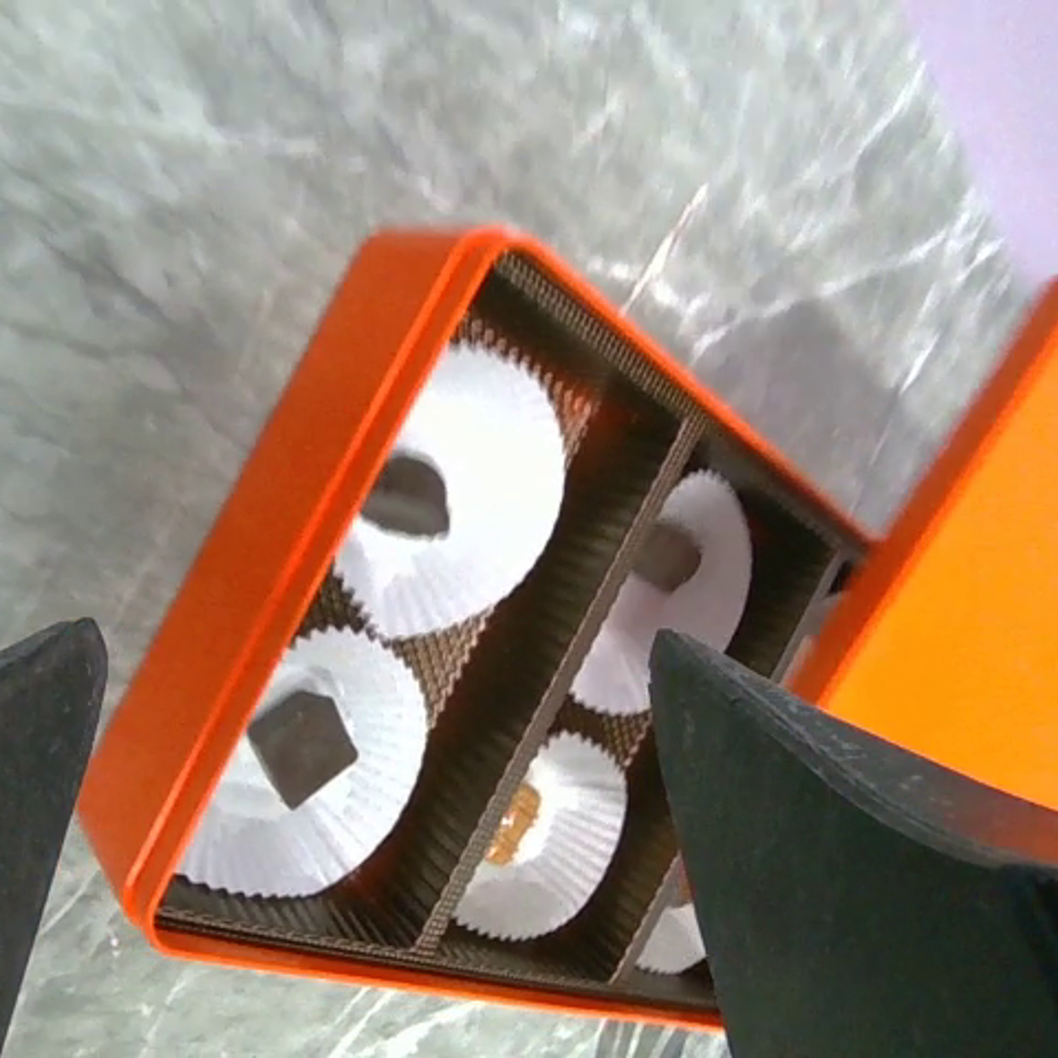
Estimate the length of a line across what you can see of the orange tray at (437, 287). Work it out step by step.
Actual size ≈ 19.1 cm
Opposite edges: (376, 983), (594, 292)
Size in pixels = √((594 - 376)² + (983 - 292)²) = 725 px
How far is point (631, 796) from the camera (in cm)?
35.3
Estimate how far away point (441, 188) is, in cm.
28.2
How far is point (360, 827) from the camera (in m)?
0.286
